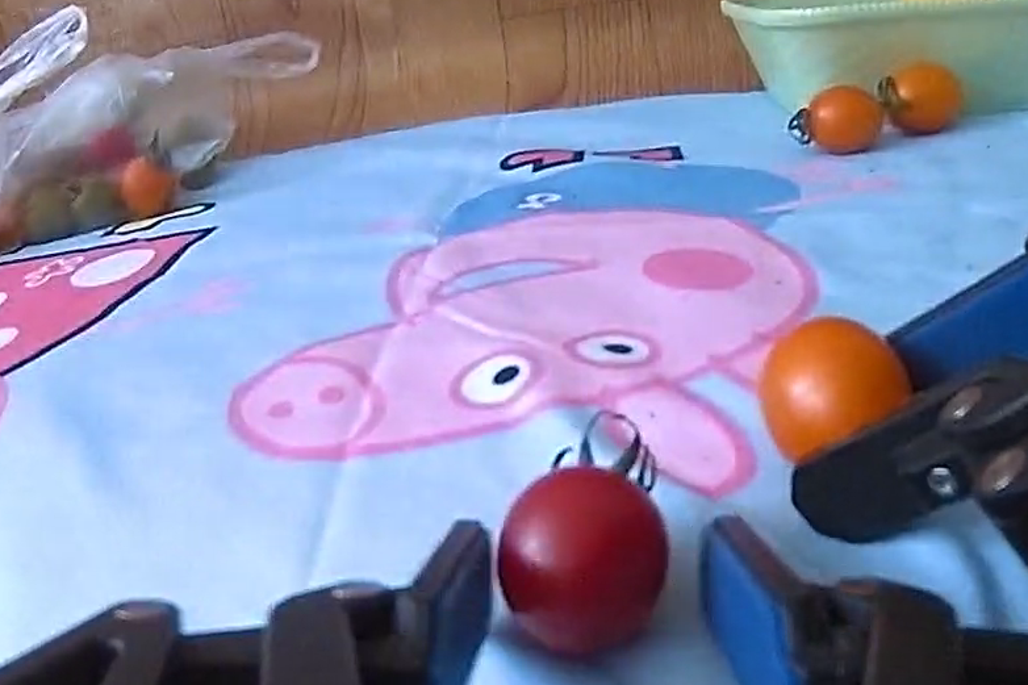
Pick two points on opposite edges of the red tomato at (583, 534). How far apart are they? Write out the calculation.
Real size ≈ 3.0 cm
Endpoints: (583, 466), (583, 656)
Size in pixels = 656 - 466 = 190 px
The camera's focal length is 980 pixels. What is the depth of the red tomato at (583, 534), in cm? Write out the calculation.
Distance = focal length · real size / size in pixels = 980 · 3.0 / 190 = 15.5 cm
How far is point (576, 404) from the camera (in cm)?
22.0
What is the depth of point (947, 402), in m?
0.139
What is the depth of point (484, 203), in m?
0.374
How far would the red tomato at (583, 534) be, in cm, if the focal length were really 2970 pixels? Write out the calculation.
Distance = focal length · real size / size in pixels = 2970 · 3.0 / 190 = 46.9 cm
